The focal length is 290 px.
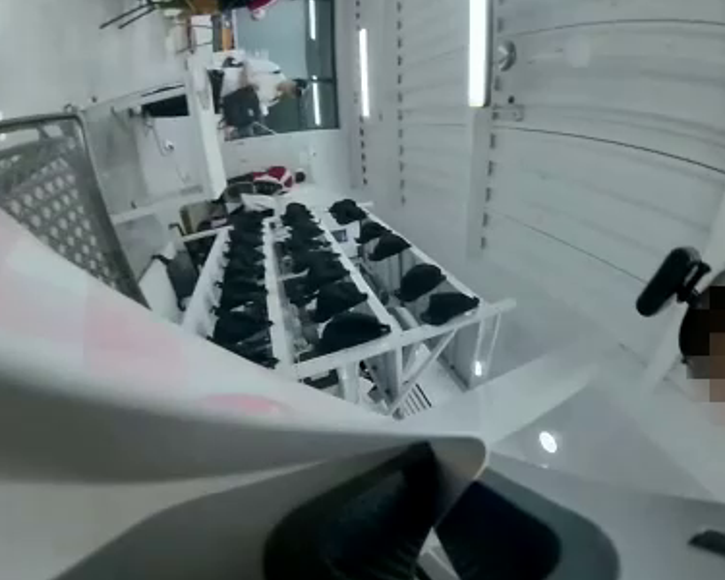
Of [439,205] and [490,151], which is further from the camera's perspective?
[439,205]

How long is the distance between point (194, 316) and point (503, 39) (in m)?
2.423

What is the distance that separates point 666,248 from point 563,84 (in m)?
1.066

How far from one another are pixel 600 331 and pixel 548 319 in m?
0.389

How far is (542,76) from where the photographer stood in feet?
4.245

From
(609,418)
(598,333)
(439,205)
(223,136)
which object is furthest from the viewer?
(223,136)

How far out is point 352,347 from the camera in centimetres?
103.9

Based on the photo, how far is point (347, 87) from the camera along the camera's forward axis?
375.2 cm

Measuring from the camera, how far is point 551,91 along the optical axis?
4.182ft

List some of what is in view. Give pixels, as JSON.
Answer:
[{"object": "shelf rack", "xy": [306, 296]}]

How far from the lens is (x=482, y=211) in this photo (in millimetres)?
2089

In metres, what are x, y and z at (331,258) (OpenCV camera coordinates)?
(-0.165, -0.169, 1.567)

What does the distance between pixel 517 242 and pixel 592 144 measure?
32.68 inches

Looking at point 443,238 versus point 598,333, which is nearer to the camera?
point 598,333

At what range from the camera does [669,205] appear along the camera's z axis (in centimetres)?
86.0

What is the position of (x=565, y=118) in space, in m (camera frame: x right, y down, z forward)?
(1.085, -0.996, 1.254)

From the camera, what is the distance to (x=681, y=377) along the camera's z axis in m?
0.894

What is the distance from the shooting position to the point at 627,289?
3.786ft
